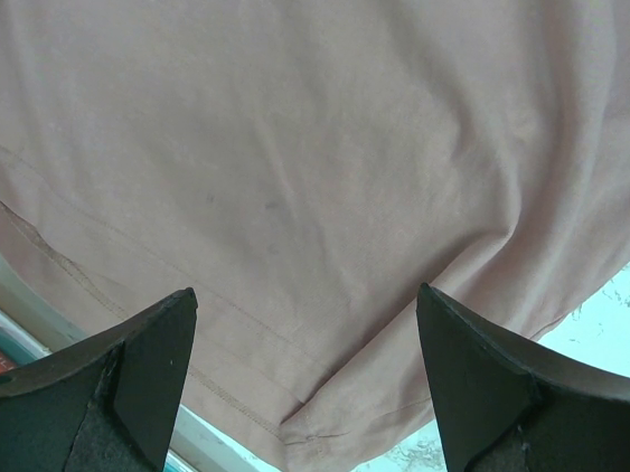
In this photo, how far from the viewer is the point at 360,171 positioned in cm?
23.0

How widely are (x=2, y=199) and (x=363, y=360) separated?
219mm

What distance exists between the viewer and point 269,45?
0.217 meters

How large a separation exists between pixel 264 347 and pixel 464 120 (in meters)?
0.166

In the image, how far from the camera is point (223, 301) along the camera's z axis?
0.251 meters

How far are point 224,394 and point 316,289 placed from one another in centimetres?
9.0

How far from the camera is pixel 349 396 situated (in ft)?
0.851

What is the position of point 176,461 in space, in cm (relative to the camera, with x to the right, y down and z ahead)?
(-7.9, 12.8, 24.4)

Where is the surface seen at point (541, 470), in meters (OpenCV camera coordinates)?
(0.036, 0.038, 0.070)

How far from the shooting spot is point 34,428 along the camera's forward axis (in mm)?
61

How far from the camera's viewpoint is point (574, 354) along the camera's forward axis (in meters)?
0.253

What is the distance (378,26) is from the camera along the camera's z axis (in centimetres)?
21.2

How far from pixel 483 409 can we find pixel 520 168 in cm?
16.7

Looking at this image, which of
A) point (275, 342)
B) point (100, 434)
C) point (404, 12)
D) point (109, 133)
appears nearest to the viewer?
point (100, 434)

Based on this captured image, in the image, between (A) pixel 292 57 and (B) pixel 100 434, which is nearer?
(B) pixel 100 434

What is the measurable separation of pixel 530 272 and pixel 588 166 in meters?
0.061

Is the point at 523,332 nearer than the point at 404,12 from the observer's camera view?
No

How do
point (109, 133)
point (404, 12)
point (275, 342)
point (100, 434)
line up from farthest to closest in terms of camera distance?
point (275, 342), point (109, 133), point (404, 12), point (100, 434)

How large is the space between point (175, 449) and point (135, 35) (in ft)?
0.803

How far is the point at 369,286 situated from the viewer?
0.246 m

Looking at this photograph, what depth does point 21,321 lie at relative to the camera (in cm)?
25.8

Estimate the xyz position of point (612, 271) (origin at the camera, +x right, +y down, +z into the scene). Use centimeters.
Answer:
(16.2, 1.9, 23.9)

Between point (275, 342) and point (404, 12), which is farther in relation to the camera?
point (275, 342)
